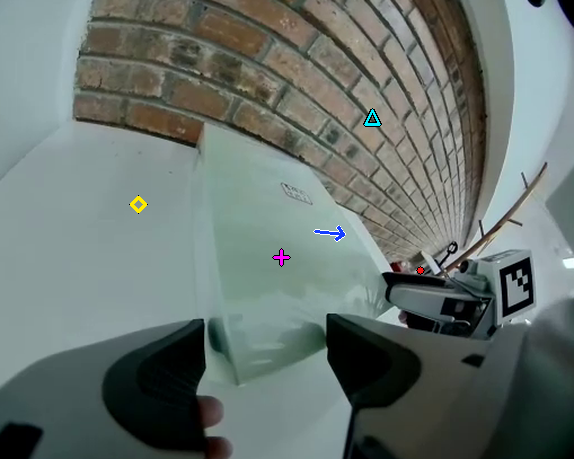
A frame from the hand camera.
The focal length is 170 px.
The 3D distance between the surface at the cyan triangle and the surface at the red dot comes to 1702 mm.
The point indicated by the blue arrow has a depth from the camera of 166 mm.
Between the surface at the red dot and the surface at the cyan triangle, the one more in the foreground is the surface at the cyan triangle.
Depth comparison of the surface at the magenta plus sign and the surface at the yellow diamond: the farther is the surface at the yellow diamond.
